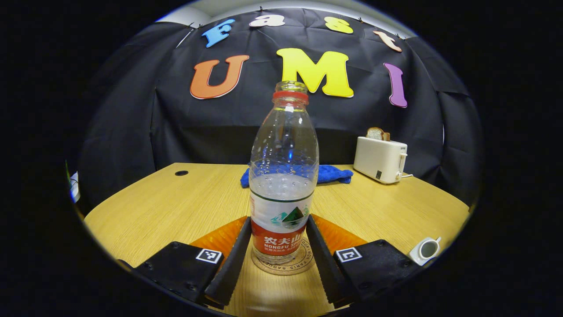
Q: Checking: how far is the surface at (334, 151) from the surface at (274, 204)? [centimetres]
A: Measured in 3D, the distance from the surface at (334, 151) to the surface at (274, 204) is 59.0 cm.
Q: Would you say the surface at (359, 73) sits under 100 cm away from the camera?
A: yes
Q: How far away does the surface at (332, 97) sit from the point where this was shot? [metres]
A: Relative to the camera, the surface at (332, 97) sits at a depth of 0.552 m.
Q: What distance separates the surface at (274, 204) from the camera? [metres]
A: The surface at (274, 204) is at a depth of 0.100 m.
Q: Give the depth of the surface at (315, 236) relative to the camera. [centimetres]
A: From the lens, the surface at (315, 236) is about 10.4 cm away.
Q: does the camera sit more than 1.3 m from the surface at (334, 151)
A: no
